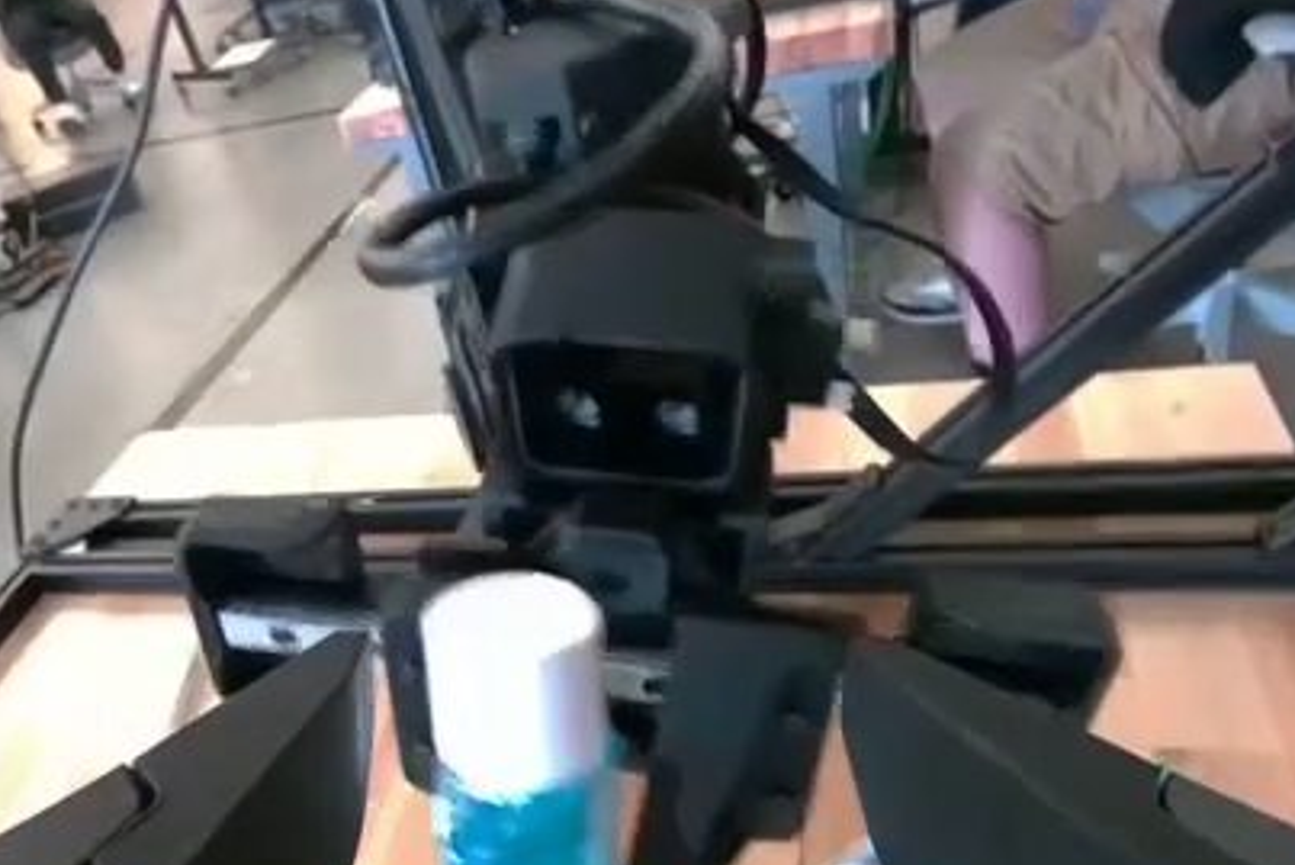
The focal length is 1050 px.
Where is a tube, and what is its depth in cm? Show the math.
Location: (515, 834)
Edges: (436, 838), (618, 826)
Size in the image = √((618 − 436)² + (838 − 826)²) = 182 px
Actual size ≈ 2.5 cm
Distance from the camera = focal length × actual size ÷ size in the image = 1050 × 2.5 ÷ 182 = 14.4 cm
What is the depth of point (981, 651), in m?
0.186
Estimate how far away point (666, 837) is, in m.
0.171
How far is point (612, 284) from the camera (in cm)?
18.4
